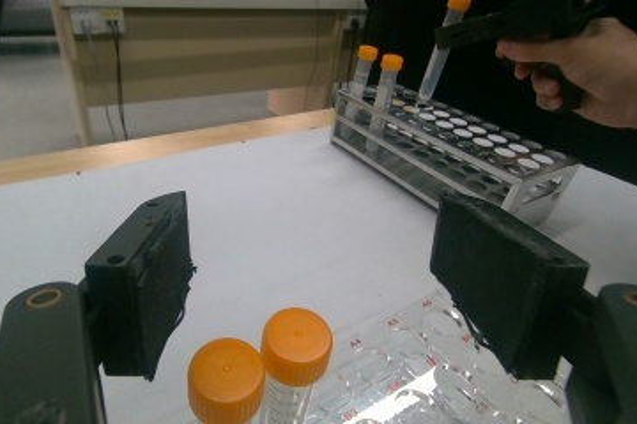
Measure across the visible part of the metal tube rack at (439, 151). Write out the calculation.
True size ≈ 25.4 cm
Opposite edges: (336, 113), (555, 202)
Apparent size = √((555 − 336)² + (202 − 113)²) = 236 px
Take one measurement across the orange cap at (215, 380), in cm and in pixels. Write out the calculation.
True size ≈ 1.9 cm
Opposite edges: (188, 380), (262, 380)
Apparent size = 262 − 188 = 74 px
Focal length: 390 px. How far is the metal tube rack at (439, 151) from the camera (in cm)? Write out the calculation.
Depth = focal length × true size ÷ apparent size = 390 × 25.4 ÷ 236 = 42.0 cm
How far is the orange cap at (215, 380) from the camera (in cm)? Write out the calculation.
Depth = focal length × true size ÷ apparent size = 390 × 1.9 ÷ 74 = 10.0 cm
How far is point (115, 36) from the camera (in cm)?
138.5
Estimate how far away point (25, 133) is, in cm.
202.1
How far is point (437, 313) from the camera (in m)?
0.190
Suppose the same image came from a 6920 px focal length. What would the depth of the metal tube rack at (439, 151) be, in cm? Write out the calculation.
Depth = focal length × true size ÷ apparent size = 6920 × 25.4 ÷ 236 = 744.8 cm
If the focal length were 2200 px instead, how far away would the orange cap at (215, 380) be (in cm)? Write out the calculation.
Depth = focal length × true size ÷ apparent size = 2200 × 1.9 ÷ 74 = 56.5 cm
